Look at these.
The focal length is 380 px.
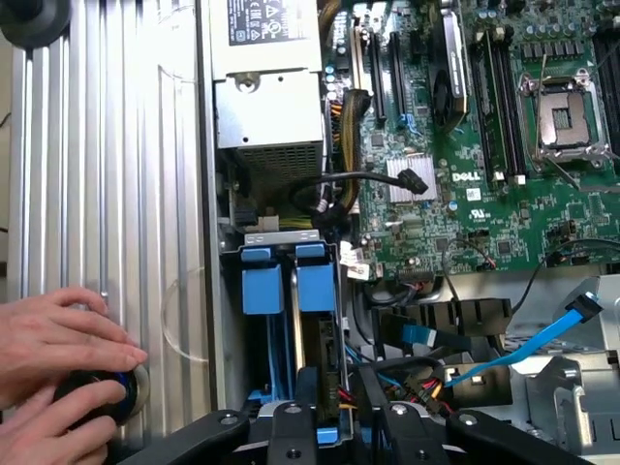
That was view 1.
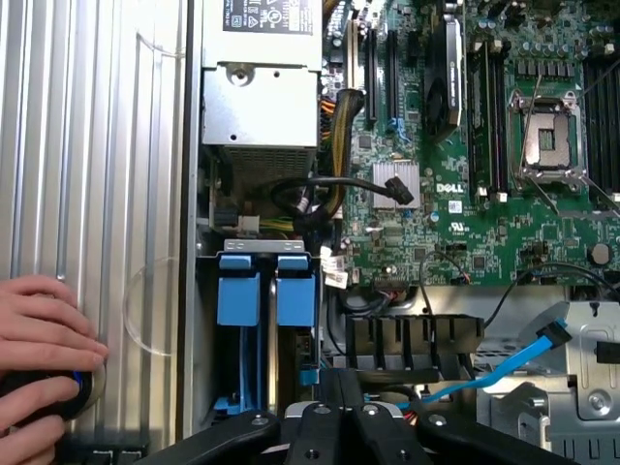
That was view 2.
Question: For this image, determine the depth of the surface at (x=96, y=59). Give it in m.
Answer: 0.377m

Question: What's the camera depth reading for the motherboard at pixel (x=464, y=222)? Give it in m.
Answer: 0.368m

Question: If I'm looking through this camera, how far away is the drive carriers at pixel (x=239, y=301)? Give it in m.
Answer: 0.211m

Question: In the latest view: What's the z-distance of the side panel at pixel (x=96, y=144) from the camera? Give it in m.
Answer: 0.372m

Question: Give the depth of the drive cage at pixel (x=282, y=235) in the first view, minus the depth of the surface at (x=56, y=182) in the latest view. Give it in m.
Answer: -0.138m

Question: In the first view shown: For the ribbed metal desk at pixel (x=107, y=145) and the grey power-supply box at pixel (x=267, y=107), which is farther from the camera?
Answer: the ribbed metal desk

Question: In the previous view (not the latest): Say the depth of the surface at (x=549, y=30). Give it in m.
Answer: 0.385m

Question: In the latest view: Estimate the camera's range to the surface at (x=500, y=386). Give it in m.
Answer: 0.277m

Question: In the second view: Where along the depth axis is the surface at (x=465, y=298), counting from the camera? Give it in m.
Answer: 0.377m

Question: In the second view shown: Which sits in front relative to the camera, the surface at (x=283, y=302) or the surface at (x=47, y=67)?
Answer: the surface at (x=283, y=302)

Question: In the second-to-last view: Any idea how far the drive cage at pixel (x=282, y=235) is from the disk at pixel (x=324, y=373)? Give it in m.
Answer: 0.084m

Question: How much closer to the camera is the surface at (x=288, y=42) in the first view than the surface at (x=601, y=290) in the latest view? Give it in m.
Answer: 0.141m

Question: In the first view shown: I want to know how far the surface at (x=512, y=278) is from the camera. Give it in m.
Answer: 0.371m

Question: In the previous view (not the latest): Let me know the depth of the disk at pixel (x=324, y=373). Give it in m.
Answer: 0.222m

